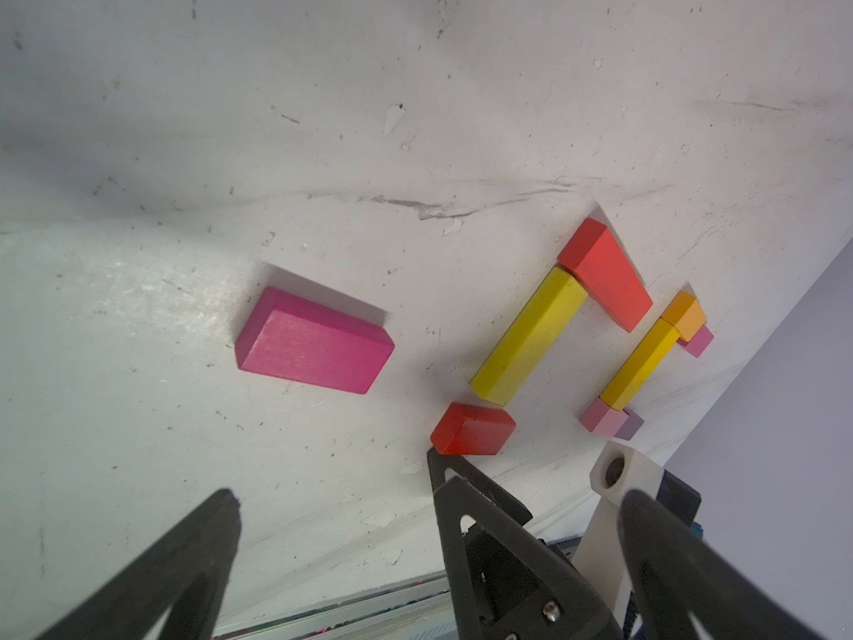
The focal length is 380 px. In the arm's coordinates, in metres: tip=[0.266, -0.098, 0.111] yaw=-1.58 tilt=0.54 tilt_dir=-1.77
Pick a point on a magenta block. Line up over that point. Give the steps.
Magenta block: pixel (313, 342)
Where the gripper would land: (331, 330)
Gap right in the picture ≈ -0.008 m
Gap up in the picture ≈ -0.003 m
Picture right, in the arm's axes = (cos(yaw), sin(yaw)) = (cos(-1.58), sin(-1.58)) = (-0.009, -1.000)
Picture up, in the arm's axes = (-sin(yaw), cos(yaw)) = (1.000, -0.009)
Move = gap right × picture right + gap up × picture up = -0.008 × (-0.009, -1.000) + (-0.003) × (1.000, -0.009) = (-0.003, 0.008) m
New position = tip + move = (0.266, -0.098) + (-0.003, 0.008) = (0.263, -0.090) m
Length of the move = √((-0.003)² + 0.008²) = 0.009 m
Lined up to begin with (within 0.02 m)? 0.009 < 0.02, so yes
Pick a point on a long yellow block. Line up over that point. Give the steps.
Long yellow block: pixel (528, 333)
Where the gripper would land: (331, 330)
Gap right in the picture ≈ 0.114 m
Gap up in the picture ≈ -0.048 m
Picture right, in the arm's axes = (cos(yaw), sin(yaw)) = (cos(-1.58), sin(-1.58)) = (-0.009, -1.000)
Picture up, in the arm's axes = (-sin(yaw), cos(yaw)) = (1.000, -0.009)
Move = gap right × picture right + gap up × picture up = 0.114 × (-0.009, -1.000) + (-0.048) × (1.000, -0.009) = (-0.049, -0.114) m
New position = tip + move = (0.266, -0.098) + (-0.049, -0.114) = (0.217, -0.212) m
Length of the move = √((-0.049)² + (-0.114)²) = 0.124 m
Lined up to begin with (within 0.02 m)? 0.124 ≥ 0.02, so no
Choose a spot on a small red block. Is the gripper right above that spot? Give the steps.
Small red block: pixel (473, 429)
Where the gripper would land: (331, 330)
Gap right in the picture ≈ 0.080 m
Gap up in the picture ≈ -0.110 m
Picture right, in the arm's axes = (cos(yaw), sin(yaw)) = (cos(-1.58), sin(-1.58)) = (-0.009, -1.000)
Picture up, in the arm's axes = (-sin(yaw), cos(yaw)) = (1.000, -0.009)
Move = gap right × picture right + gap up × picture up = 0.080 × (-0.009, -1.000) + (-0.110) × (1.000, -0.009) = (-0.111, -0.079) m
New position = tip + move = (0.266, -0.098) + (-0.111, -0.079) = (0.155, -0.177) m
Length of the move = √((-0.111)² + (-0.079)²) = 0.136 m
Lined up (within 0.02 m)? 0.136 ≥ 0.02, so no
